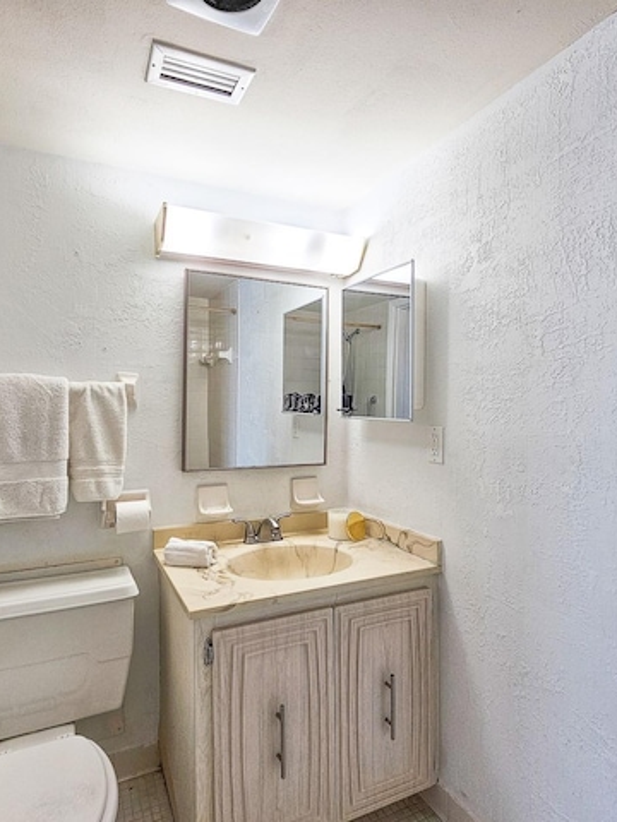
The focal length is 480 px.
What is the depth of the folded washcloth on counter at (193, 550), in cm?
156.2
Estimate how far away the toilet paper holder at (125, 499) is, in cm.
161.4
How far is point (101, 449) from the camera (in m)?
1.542
